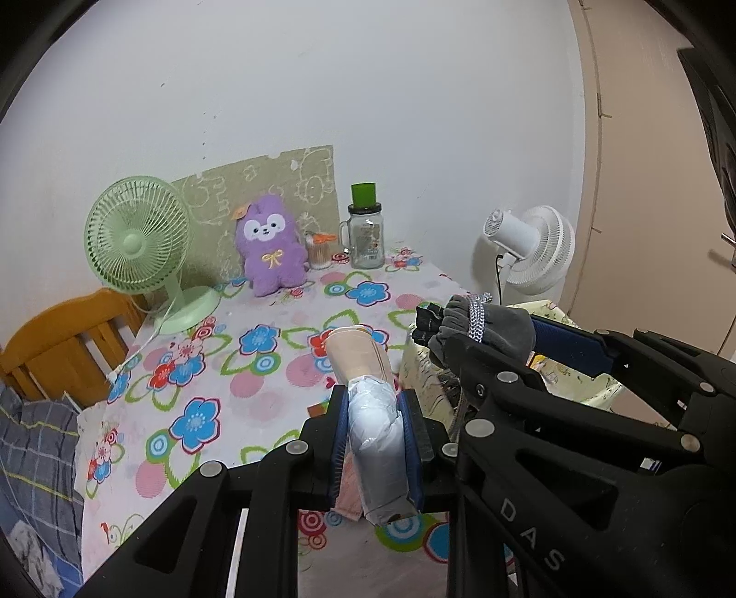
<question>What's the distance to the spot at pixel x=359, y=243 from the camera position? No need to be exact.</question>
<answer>Looks like 0.59 m.</answer>
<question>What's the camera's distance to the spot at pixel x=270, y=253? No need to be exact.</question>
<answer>The camera is 0.54 m from the spot at pixel x=270, y=253.</answer>
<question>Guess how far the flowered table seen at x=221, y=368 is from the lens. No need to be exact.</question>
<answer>Somewhere near 0.39 m.</answer>
